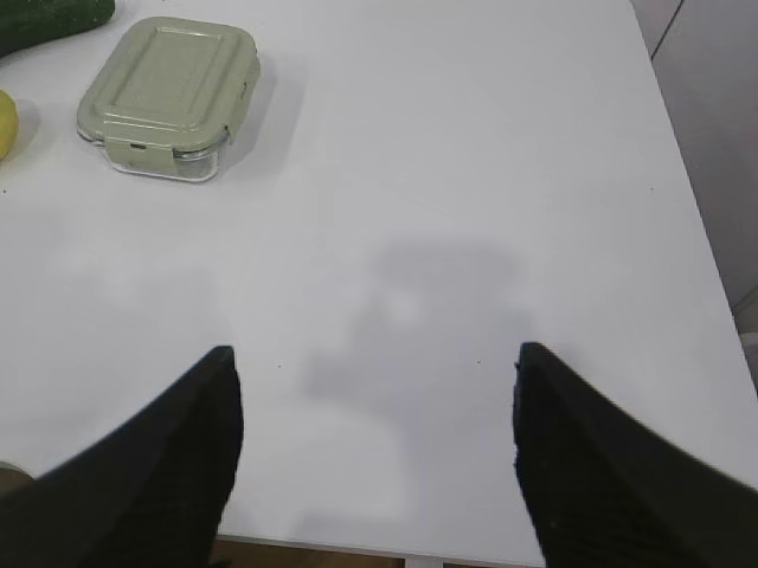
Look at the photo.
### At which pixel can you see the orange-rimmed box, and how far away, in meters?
I don't see the orange-rimmed box anywhere in the frame.

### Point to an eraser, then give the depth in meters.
This image doesn't seem to have an eraser in it.

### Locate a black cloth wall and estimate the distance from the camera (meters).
The camera can't see the black cloth wall from here.

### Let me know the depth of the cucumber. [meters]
Approximately 0.508 metres.

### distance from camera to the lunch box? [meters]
Somewhere near 0.407 metres.

